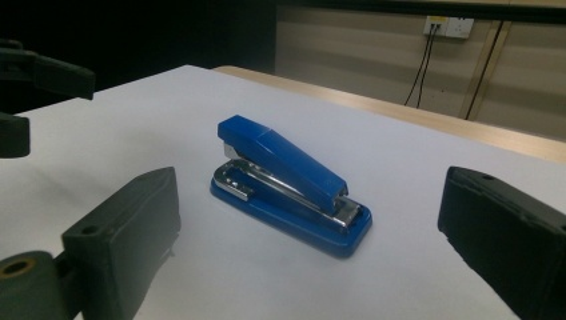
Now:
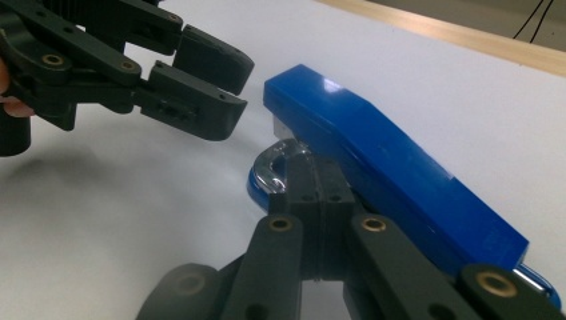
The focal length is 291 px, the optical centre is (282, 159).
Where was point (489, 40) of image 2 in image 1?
[363, 102]
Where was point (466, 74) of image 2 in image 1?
[343, 120]
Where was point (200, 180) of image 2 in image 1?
[177, 190]
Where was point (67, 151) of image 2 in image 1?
[74, 184]
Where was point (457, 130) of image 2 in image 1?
[335, 150]
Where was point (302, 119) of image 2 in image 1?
[238, 139]
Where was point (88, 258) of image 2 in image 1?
hidden
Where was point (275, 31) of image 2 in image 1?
[219, 101]
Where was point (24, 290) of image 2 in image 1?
hidden
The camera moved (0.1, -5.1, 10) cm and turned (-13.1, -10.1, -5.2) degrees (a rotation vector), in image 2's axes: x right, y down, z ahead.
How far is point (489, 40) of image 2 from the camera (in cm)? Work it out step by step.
Match in image 1: (363, 102)
Lens distortion: small
Without the rotation = (363, 102) rotated by (13.1, 10.1, 5.2) degrees = (440, 33)
Parallax in x = 440 - 489 = -49 px
Pixels from centre = 440 - 282 = 158 px
Depth = (focal length × move right - pixels from centre × move ahead) / parallax = (291 × 0.1 - 158 × 10) / (-49) = (29.1 - 1580) / (-49) = -1550.9 / (-49) = 31.7 cm
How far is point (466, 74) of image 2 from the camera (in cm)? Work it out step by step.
Match in image 1: (343, 120)
Lens distortion: small
Without the rotation = (343, 120) rotated by (13.1, 10.1, 5.2) degrees = (412, 53)
Parallax in x = 412 - 466 = -54 px
Pixels from centre = 412 - 282 = 130 px
Depth = (focal length × move right - pixels from centre × move ahead) / parallax = (291 × 0.1 - 130 × 10) / (-54) = (29.1 - 1300) / (-54) = -1270.9 / (-54) = 23.5 cm
